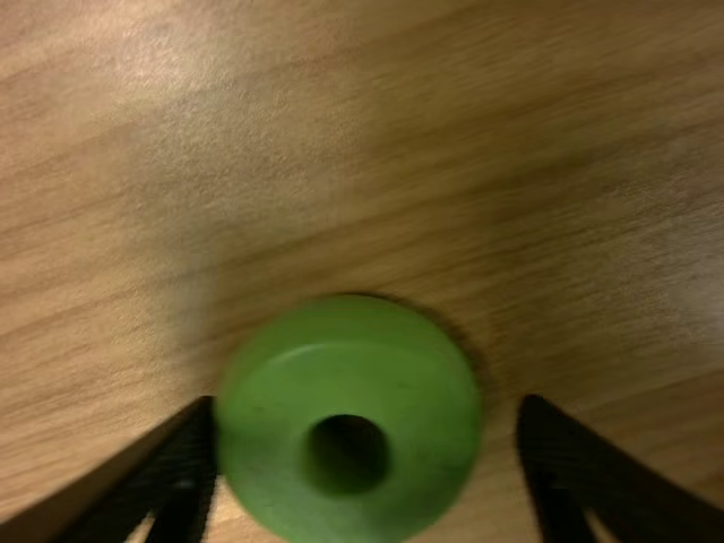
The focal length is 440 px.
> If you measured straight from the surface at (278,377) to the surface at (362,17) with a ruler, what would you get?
About 64 millimeters apart.
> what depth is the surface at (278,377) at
I'd say 78 millimeters.
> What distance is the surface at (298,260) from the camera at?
The depth is 89 millimeters.
